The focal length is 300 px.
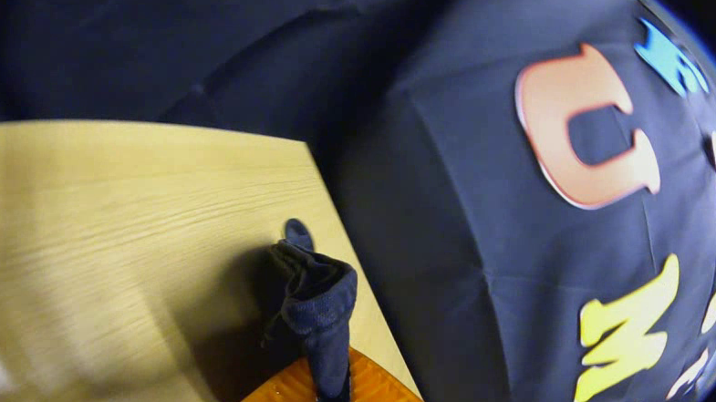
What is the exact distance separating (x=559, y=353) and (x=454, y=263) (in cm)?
32.0

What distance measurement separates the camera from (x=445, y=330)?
1.430 feet

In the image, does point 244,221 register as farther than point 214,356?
Yes

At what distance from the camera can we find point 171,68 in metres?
0.396

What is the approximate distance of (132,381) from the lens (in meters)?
0.082

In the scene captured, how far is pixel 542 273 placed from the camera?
0.398 meters

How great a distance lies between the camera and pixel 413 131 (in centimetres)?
42.0

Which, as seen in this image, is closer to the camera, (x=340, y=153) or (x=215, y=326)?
(x=215, y=326)

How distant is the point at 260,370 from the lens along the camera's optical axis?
0.538 ft

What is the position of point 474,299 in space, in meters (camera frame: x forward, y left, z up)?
(0.420, -0.192, -0.174)

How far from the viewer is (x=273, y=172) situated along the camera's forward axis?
0.320m

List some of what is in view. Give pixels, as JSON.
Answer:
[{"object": "table", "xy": [59, 267]}]

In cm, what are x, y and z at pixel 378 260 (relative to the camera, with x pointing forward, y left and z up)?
(45.4, -3.3, -10.6)

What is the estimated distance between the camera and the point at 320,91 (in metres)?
0.463

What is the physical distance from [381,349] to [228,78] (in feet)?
1.942

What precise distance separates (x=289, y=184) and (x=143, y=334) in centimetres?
26.2

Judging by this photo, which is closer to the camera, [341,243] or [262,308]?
[262,308]

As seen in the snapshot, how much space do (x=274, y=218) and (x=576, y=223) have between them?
0.453 meters
